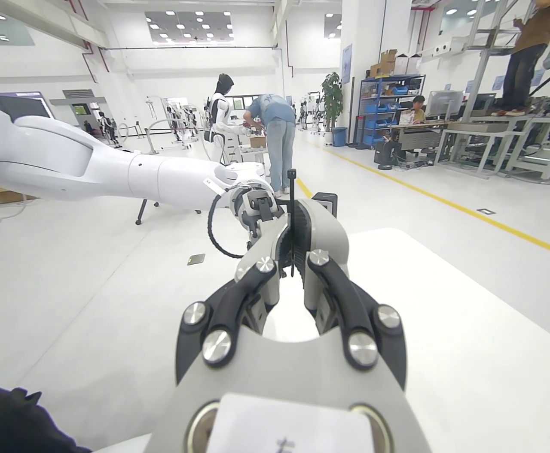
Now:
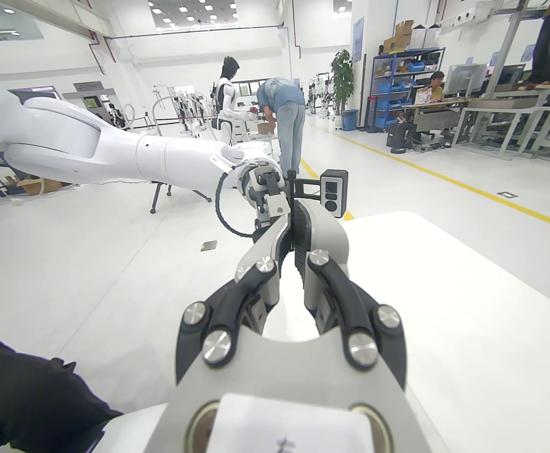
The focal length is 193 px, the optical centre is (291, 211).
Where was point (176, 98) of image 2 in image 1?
[169, 108]
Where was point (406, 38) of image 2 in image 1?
[390, 65]
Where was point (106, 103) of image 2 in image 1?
[96, 111]
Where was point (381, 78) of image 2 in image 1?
[368, 100]
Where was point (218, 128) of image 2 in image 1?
[210, 140]
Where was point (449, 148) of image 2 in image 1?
[432, 166]
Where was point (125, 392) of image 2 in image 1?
[98, 421]
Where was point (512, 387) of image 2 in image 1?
[496, 408]
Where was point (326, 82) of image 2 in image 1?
[317, 100]
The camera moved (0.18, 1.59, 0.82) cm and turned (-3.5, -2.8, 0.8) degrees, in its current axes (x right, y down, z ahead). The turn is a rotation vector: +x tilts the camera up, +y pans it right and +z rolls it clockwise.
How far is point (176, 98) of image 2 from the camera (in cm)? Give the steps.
Match in image 1: (169, 108)
Lens distortion: small
With the camera's turn undone = (169, 108) rotated by (3.5, 2.8, -0.8) degrees = (176, 97)
Shift in y = 97 − 98 = -1 px, too small to triangulate
Estimated depth ≈ 507.4 cm
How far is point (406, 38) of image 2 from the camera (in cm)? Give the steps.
Match in image 1: (390, 65)
Lens distortion: small
With the camera's turn undone = (390, 65) rotated by (3.5, 2.8, -0.8) degrees = (405, 39)
Shift in x = 405 − 406 = -1 px, too small to triangulate
Estimated depth ≈ 366.7 cm
